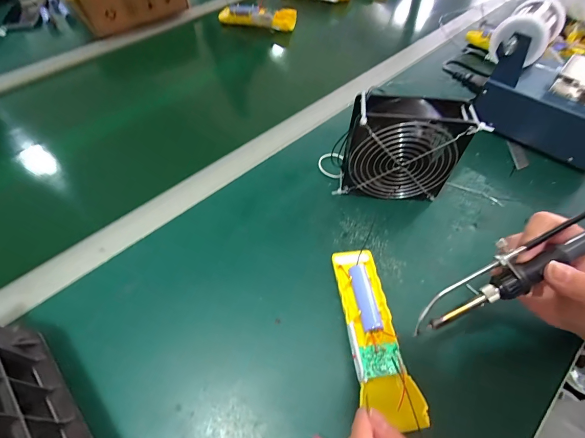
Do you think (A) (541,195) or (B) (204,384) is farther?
(A) (541,195)

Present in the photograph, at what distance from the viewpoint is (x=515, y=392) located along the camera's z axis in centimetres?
28.7

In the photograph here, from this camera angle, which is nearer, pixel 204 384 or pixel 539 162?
pixel 204 384

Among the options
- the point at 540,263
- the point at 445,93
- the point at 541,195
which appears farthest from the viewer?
the point at 445,93

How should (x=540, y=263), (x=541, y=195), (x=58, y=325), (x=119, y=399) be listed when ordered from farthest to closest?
(x=541, y=195), (x=58, y=325), (x=119, y=399), (x=540, y=263)

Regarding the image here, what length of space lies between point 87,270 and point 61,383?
0.380 ft

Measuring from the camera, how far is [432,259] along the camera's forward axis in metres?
0.36

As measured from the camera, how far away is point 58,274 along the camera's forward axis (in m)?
0.35

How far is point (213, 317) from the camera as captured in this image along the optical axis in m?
0.32

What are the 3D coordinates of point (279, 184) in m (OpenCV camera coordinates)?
(-0.017, -0.045, 0.418)

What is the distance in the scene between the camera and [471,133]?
0.32m

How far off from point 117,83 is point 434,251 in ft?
2.87

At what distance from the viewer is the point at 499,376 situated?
29.5 centimetres

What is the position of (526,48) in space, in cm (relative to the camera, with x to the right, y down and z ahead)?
(29.0, -21.1, 39.5)

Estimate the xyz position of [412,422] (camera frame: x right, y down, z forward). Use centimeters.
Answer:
(9.7, 16.5, 25.8)

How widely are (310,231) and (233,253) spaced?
0.307 feet

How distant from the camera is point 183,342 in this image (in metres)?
0.31

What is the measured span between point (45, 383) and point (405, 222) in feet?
1.29

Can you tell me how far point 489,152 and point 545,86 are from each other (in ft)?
0.34

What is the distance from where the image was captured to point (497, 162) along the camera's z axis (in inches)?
17.22

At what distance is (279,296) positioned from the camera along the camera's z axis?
0.34 meters

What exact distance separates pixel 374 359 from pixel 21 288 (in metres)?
0.37

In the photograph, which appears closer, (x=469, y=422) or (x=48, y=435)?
(x=48, y=435)
